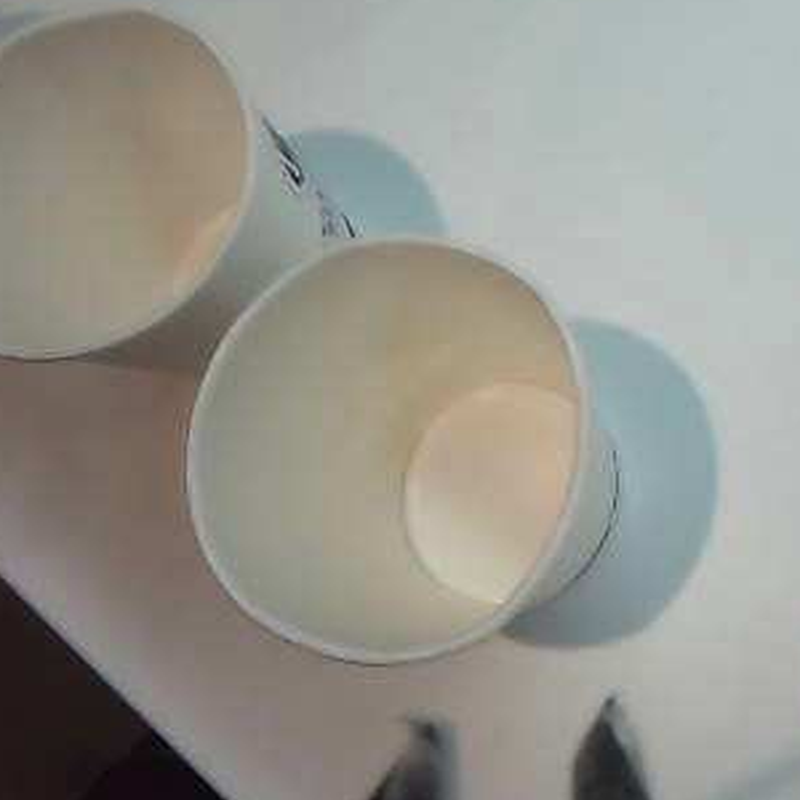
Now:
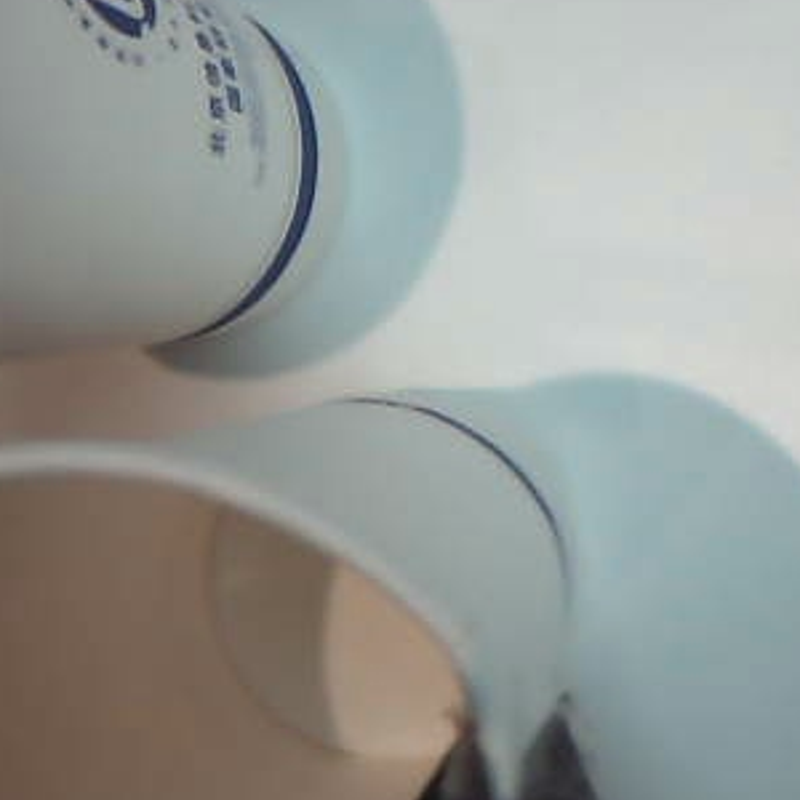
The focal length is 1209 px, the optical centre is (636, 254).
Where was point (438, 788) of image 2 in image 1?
on the gripper
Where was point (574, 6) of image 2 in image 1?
[513, 192]
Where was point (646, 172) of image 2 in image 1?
[554, 286]
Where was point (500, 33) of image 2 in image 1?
[467, 206]
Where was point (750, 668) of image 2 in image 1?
[610, 574]
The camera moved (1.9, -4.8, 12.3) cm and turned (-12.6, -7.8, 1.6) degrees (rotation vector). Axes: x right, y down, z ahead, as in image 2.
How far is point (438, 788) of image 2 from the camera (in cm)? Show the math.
Same point in image 1: it moves with the camera, so can't triangulate
Depth ≈ 8.4 cm
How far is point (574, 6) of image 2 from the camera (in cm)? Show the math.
Same point in image 1: (513, 192)
Lens distortion: small
With the camera's turn undone = (513, 192) rotated by (12.6, 7.8, -1.6) degrees = (672, -80)
Disparity in x = 672 − 574 = 98 px
Pixels from centre = 672 − 636 = 36 px
Depth = (focal length × move right − pixels from centre × move ahead) ÷ disparity = (1209 × 1.9 − 36 × 12.3) ÷ 98 = (2297.1 − 442.8) ÷ 98 = 1854.3 ÷ 98 = 18.9 cm
